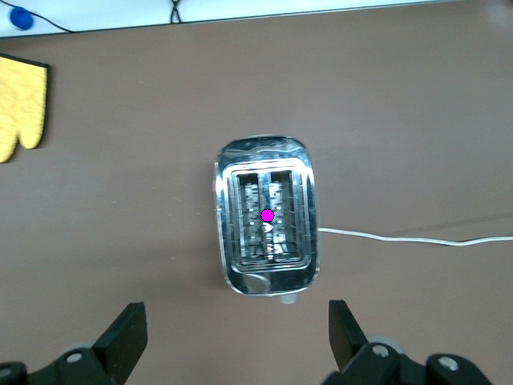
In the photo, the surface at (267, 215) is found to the right of the gripper.
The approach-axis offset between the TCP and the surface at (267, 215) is 32.0 cm.
